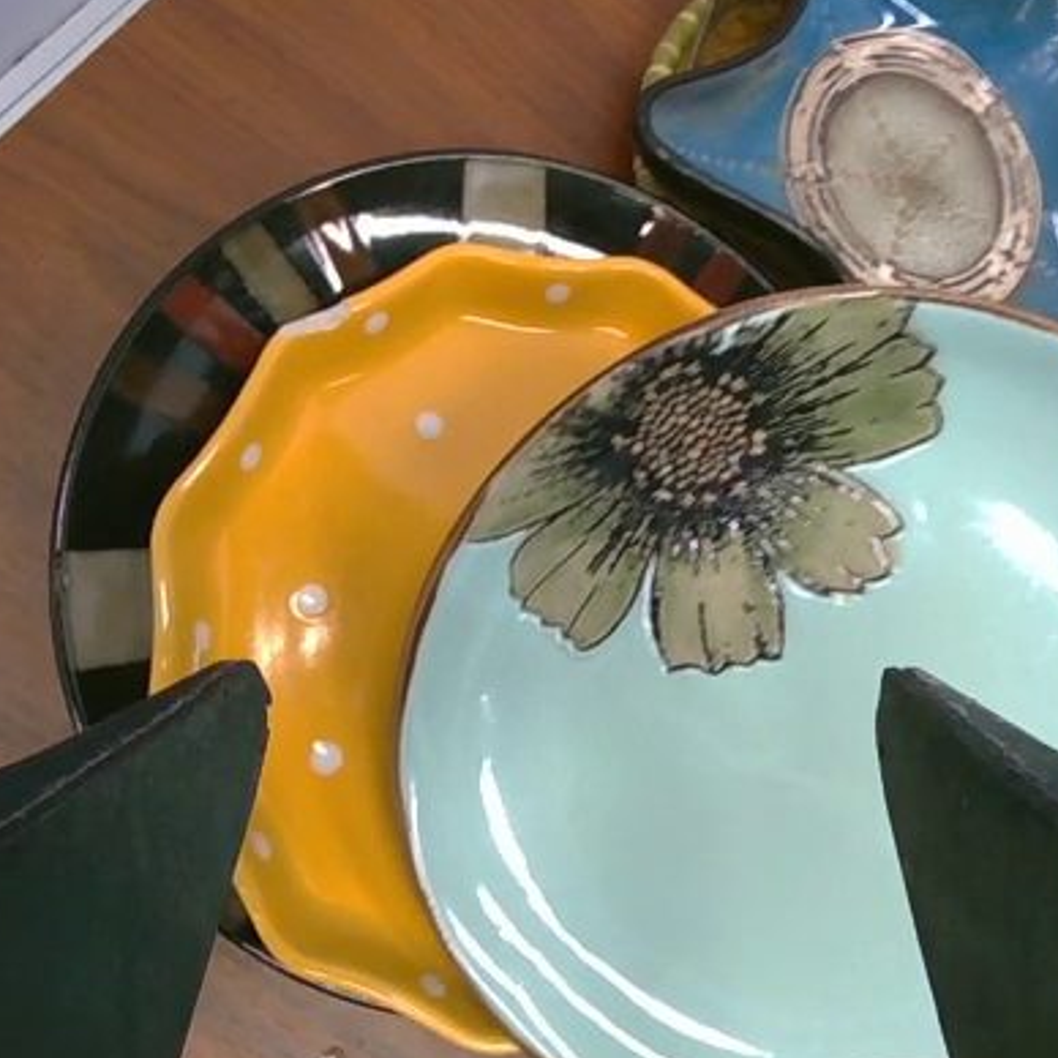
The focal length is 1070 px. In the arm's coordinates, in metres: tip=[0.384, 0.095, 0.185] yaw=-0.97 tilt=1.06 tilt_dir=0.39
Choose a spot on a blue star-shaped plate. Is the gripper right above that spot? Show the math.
Blue star-shaped plate: pixel (933, 115)
Where the gripper would land: (445, 694)
Error right in the picture ≈ 0.177 m
Error up in the picture ≈ 0.202 m
Picture right, in the arm's axes = (cos(yaw), sin(yaw)) = (cos(-0.97), sin(-0.97)) = (0.565, -0.825)
Picture up, in the arm's axes = (-sin(yaw), cos(yaw)) = (0.825, 0.565)
Move = error right · picture right + error up · picture up = 0.177 · (0.565, -0.825) + 0.202 · (0.825, 0.565) = (0.267, -0.032) m
New position = tip + move = (0.384, 0.095) + (0.267, -0.032) = (0.651, 0.063) m
Length of the move = √(0.267² + (-0.032)²) = 0.269 m
Lined up (within 0.02 m)? 0.269 ≥ 0.02, so no
